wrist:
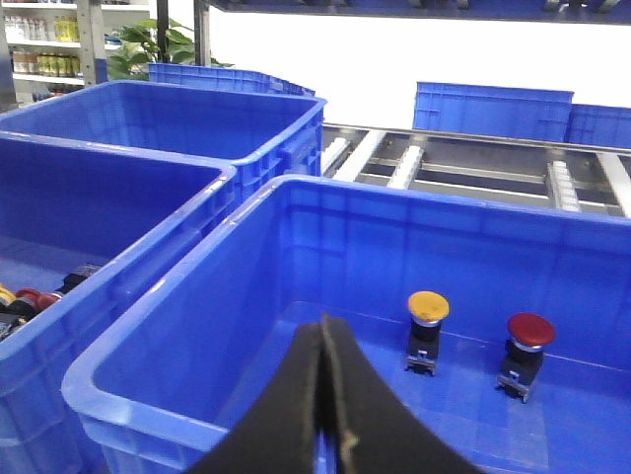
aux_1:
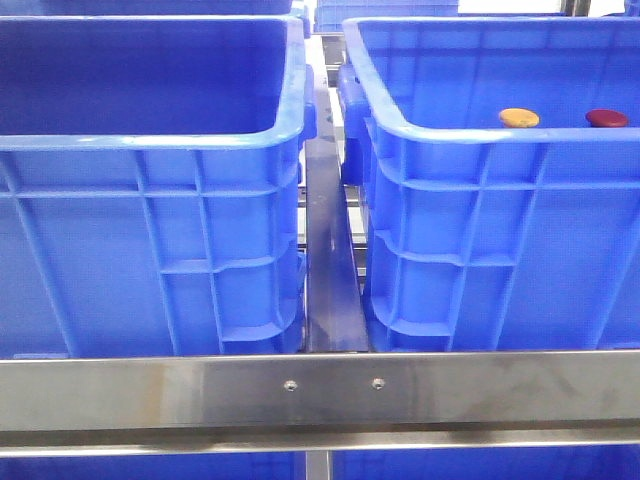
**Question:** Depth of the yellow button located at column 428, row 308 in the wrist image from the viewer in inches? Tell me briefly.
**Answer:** 17.1 inches from the camera.

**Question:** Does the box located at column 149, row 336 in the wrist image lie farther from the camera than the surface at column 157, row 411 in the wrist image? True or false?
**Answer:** true

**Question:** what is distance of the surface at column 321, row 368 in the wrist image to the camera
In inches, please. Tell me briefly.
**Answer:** I'd say 3.6 inches.

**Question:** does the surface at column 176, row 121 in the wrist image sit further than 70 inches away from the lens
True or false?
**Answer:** false

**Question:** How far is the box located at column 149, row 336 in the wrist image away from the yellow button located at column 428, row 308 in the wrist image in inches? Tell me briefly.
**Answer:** Around 9.6 inches, point to point.

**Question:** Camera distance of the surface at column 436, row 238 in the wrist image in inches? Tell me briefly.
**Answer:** Roughly 17.7 inches.

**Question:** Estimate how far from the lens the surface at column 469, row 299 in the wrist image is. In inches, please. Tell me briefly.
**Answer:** Depth: 18.4 inches.

